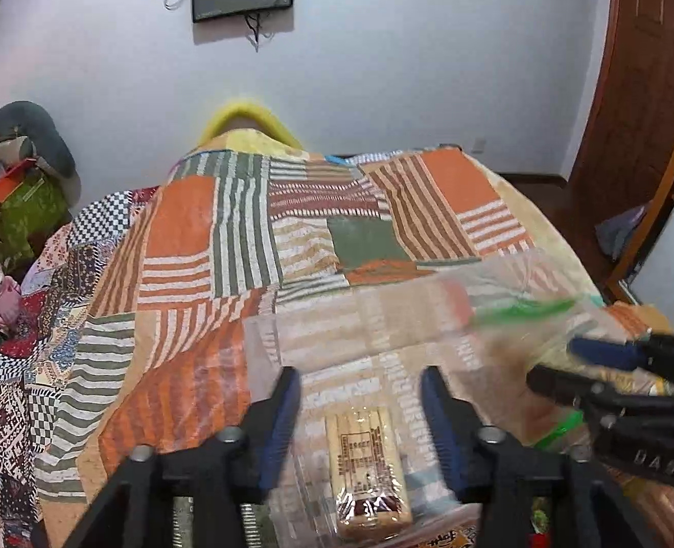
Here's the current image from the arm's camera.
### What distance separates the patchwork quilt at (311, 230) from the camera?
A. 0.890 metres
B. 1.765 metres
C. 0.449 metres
C

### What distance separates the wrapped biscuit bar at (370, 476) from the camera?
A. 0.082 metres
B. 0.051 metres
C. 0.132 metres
C

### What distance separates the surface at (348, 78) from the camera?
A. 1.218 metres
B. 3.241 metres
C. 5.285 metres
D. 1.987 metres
A

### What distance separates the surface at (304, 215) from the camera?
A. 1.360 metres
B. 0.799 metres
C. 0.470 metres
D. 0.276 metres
C

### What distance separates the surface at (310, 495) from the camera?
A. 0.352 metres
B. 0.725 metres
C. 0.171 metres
C

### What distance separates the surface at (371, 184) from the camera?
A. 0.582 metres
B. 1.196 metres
A

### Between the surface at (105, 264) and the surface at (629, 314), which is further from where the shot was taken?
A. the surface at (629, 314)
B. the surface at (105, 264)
B

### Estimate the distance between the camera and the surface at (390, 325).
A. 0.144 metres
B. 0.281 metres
B

